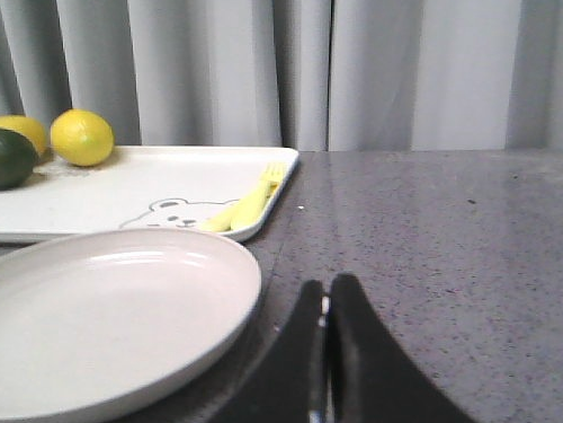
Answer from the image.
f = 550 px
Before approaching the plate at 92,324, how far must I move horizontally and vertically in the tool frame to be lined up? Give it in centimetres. 14 cm to the left / 14 cm down
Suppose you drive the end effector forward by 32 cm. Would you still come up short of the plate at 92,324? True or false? False
